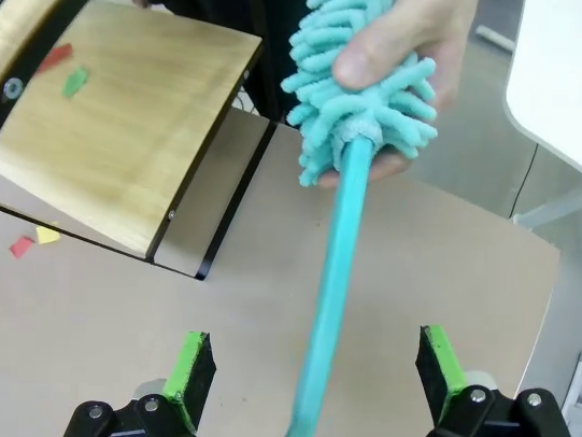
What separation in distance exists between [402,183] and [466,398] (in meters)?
0.374

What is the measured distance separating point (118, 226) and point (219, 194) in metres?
0.181

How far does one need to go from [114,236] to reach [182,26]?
0.657ft

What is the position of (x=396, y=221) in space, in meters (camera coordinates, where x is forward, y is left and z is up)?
(0.436, -0.120, -0.003)

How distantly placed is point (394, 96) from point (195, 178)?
0.350 m

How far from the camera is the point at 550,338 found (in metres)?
1.136

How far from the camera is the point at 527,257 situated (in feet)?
1.344

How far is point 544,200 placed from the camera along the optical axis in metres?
1.217

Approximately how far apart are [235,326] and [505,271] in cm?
31.8

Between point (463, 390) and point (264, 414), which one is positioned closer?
point (463, 390)

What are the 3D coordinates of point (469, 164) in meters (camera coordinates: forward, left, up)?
(1.285, -0.631, 0.192)

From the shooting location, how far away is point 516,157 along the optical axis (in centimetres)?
127.6

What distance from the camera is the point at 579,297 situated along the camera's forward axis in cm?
114.7

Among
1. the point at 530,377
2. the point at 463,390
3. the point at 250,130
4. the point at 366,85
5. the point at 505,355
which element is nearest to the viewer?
the point at 463,390

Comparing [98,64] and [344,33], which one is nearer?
[344,33]

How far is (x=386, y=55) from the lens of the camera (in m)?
0.151

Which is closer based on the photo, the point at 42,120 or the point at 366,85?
the point at 366,85

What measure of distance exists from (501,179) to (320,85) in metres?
1.329

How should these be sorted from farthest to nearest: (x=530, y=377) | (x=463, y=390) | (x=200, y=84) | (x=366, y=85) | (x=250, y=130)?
1. (x=530, y=377)
2. (x=250, y=130)
3. (x=200, y=84)
4. (x=366, y=85)
5. (x=463, y=390)

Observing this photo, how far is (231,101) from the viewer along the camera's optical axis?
12.39 inches

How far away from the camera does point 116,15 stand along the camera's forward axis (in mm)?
341

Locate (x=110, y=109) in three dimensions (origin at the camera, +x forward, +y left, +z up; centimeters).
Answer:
(31.7, 16.1, 9.8)

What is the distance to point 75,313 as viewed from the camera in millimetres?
447
